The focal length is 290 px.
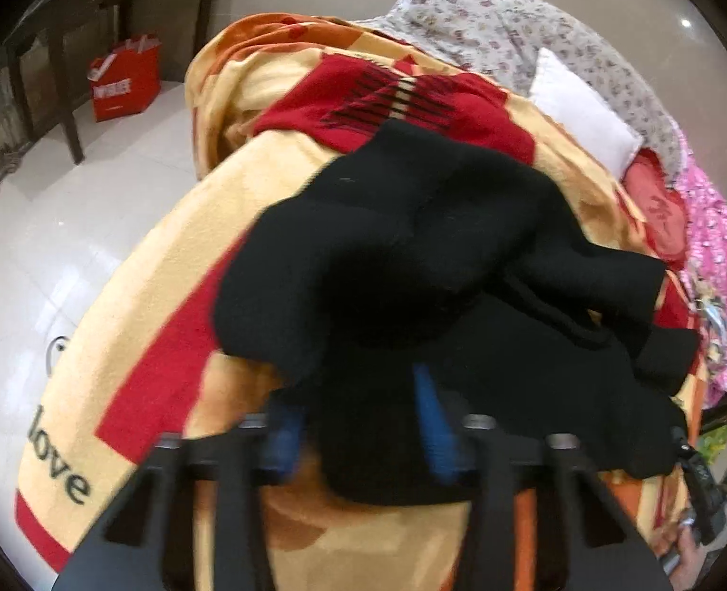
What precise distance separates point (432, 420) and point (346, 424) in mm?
41

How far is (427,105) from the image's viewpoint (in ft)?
0.684

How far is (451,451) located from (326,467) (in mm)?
58

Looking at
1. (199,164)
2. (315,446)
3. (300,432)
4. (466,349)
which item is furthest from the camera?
(199,164)

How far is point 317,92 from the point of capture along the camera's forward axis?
20.7 centimetres

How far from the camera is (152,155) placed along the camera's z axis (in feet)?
2.548

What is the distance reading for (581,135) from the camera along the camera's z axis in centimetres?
49.5

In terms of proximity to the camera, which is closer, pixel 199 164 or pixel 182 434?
pixel 182 434

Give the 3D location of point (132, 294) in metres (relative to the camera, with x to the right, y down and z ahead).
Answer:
(-0.115, -0.001, 0.113)

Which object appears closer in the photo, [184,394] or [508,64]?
[184,394]

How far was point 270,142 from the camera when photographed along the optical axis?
7.48 inches

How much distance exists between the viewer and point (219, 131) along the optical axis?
0.951 feet

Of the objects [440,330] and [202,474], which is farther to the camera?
[440,330]

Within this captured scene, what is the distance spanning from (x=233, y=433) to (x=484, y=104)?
0.297 m

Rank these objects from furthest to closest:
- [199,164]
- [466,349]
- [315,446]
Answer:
[199,164]
[466,349]
[315,446]

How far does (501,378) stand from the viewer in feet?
0.457

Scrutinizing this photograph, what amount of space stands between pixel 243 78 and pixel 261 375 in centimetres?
33.9

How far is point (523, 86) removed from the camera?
547mm

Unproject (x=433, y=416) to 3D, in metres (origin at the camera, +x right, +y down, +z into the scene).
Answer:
(0.023, 0.040, 0.089)

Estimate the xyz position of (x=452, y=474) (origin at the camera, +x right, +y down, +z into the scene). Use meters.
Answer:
(0.024, 0.048, 0.066)

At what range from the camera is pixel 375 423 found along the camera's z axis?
11.5 centimetres

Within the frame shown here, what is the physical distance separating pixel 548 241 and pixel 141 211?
38.47 inches

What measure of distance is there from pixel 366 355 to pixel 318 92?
220 mm
